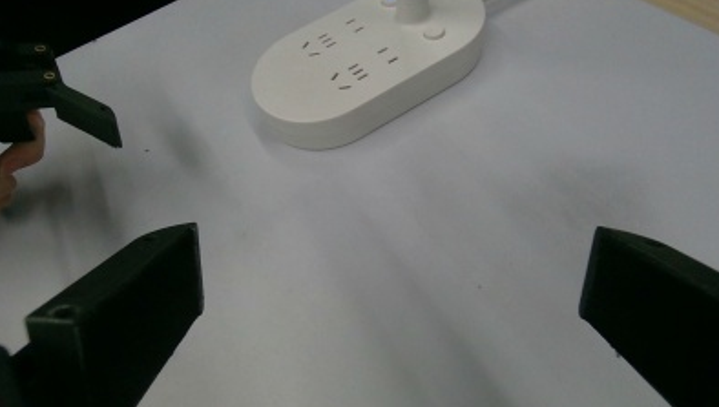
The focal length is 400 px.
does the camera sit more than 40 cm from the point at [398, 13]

Nope

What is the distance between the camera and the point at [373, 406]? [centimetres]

~19.3 cm

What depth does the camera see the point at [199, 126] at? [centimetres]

~31.5 cm

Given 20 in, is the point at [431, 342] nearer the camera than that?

Yep

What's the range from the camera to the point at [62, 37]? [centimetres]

~42.9 cm

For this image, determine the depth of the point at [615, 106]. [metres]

~0.259 m

